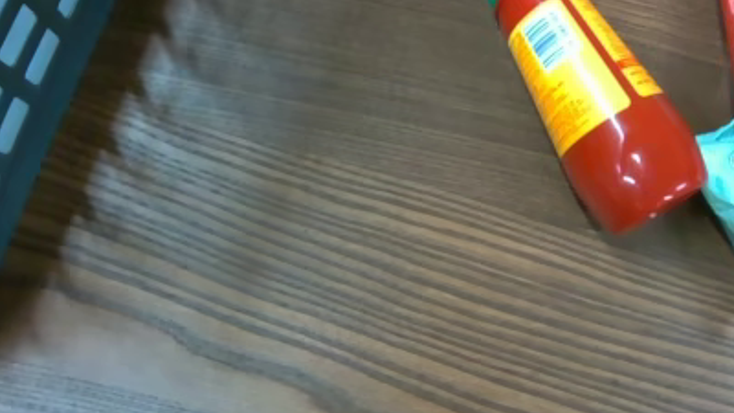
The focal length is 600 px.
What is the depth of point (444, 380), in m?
0.33
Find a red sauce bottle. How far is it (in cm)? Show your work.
Pixel: (619, 133)
Endpoints: (536, 103), (633, 55)
Apparent span = sqrt((633 - 536)^2 + (103 - 55)^2) = 108 px
Actual span: about 5.2 cm
Distance from the camera = focal length * actual span / apparent span = 600 * 5.2 / 108 = 28.9 cm
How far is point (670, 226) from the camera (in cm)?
34.0
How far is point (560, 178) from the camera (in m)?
0.34
